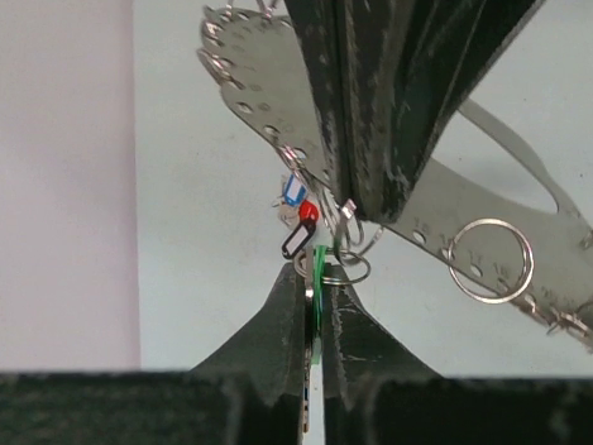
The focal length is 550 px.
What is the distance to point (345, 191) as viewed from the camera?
0.126 m

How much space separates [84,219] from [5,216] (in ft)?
0.304

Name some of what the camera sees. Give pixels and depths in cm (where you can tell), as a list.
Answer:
- keyring (502, 262)
- green-headed key (319, 266): 13.7 cm

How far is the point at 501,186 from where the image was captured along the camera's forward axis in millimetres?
398

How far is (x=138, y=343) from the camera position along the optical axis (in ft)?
2.577

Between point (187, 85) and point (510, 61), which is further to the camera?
point (187, 85)

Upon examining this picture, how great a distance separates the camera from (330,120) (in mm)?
115

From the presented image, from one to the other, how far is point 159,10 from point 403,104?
62.1 cm

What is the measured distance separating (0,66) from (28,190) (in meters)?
0.141

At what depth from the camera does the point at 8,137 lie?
623 millimetres

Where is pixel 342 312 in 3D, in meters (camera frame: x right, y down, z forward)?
(0.009, 0.017, 0.105)

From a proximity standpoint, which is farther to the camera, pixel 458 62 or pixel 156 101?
pixel 156 101

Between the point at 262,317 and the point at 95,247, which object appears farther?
the point at 95,247

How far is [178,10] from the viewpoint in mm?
633

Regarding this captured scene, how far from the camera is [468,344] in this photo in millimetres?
433

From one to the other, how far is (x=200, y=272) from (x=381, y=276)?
26.3cm

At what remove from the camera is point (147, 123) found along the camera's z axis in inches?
27.66

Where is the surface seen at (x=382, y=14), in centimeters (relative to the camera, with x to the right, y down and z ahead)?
(1.5, -3.5, 9.0)
